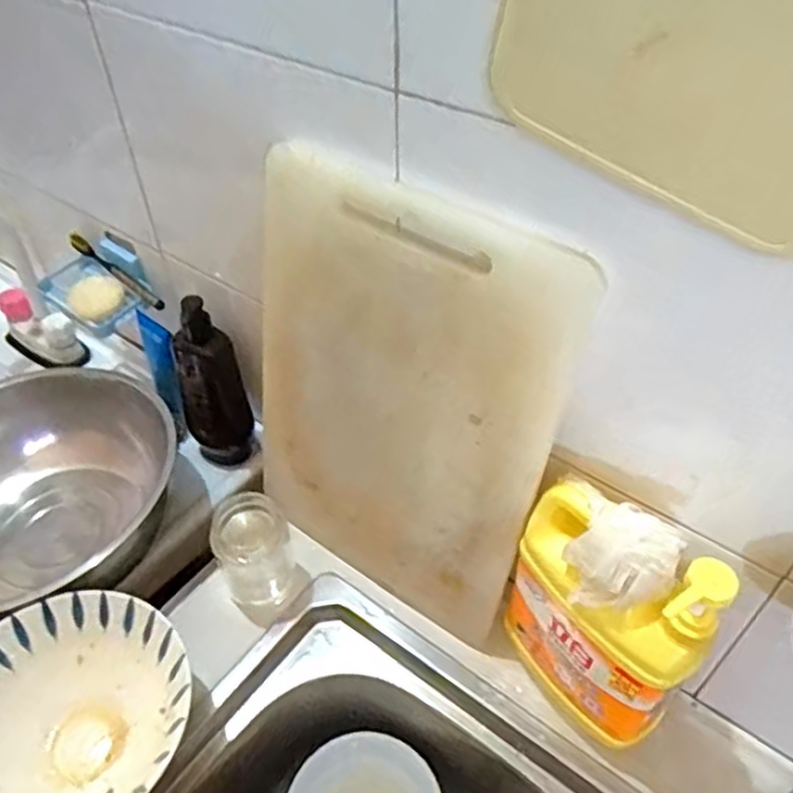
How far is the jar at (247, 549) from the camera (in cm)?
66.6
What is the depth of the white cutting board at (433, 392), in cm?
57.9
